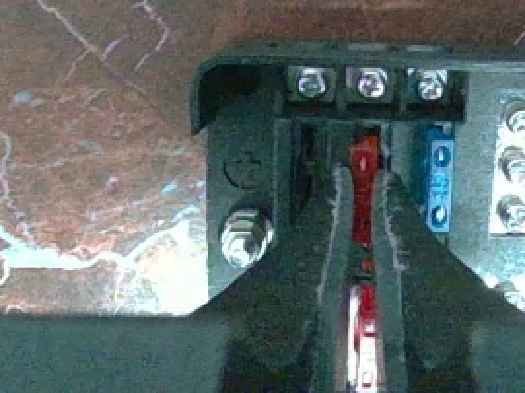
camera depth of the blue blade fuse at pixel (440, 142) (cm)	15.4
